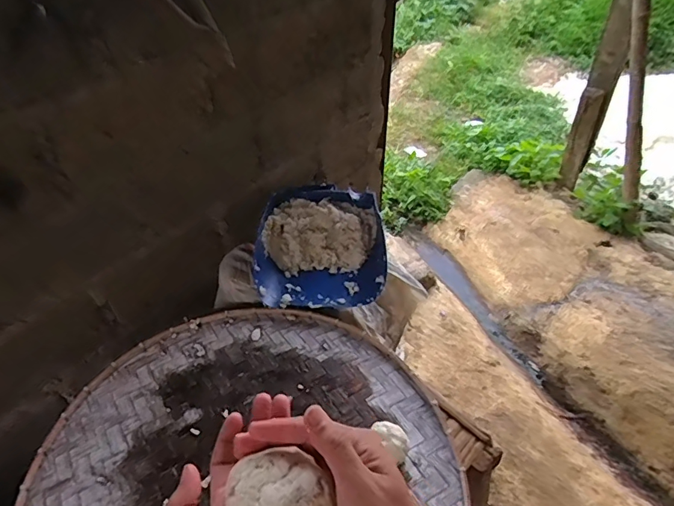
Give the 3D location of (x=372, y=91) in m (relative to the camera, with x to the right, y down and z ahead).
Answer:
(0.097, -0.443, 1.279)

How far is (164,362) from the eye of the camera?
93.1 cm

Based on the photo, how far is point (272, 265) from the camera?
110.6cm

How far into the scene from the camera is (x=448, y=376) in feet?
5.178

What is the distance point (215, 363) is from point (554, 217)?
168.5 centimetres

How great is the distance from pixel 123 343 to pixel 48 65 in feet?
1.995

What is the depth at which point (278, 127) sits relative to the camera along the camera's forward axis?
108.7 cm

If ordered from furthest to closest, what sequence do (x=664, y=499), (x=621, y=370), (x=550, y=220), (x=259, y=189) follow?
1. (x=550, y=220)
2. (x=621, y=370)
3. (x=664, y=499)
4. (x=259, y=189)

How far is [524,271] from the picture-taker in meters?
1.907

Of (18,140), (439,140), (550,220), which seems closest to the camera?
(18,140)

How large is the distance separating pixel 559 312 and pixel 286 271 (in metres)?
1.167

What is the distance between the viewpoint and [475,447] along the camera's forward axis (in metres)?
1.025

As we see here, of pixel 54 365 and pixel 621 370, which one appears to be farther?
pixel 621 370

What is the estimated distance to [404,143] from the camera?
105.21 inches

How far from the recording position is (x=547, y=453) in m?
1.413

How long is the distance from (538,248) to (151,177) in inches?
63.27

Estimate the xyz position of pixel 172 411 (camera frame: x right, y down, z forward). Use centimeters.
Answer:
(-30.8, 29.6, 85.6)

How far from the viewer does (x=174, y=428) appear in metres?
0.832

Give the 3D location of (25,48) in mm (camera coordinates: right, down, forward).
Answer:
(-443, -290, 643)

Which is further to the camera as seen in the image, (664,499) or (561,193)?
(561,193)

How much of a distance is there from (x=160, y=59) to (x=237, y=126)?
23.6cm

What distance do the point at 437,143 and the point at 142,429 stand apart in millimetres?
2255

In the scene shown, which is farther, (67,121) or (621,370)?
(621,370)
